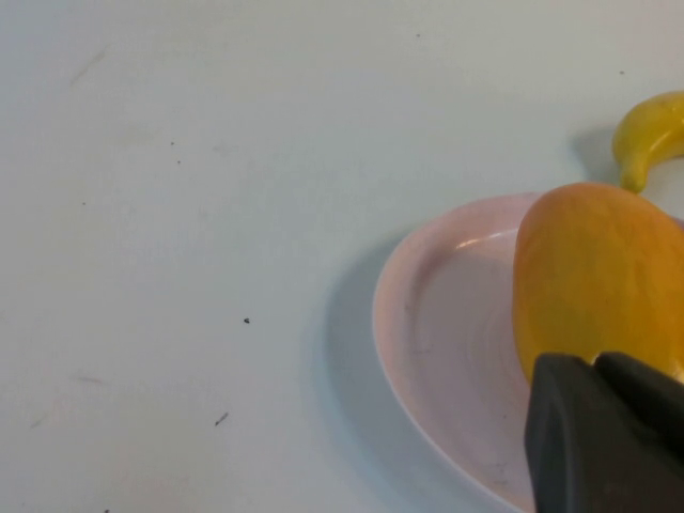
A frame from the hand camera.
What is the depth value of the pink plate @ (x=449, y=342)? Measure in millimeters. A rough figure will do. 275
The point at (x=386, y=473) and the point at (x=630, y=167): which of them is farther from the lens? point at (x=630, y=167)
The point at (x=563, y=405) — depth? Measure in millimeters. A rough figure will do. 92
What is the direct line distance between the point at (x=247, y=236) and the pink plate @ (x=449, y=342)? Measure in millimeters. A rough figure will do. 119
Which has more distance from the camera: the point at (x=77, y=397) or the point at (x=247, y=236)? point at (x=247, y=236)
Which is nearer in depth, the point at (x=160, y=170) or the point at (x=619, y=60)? point at (x=160, y=170)
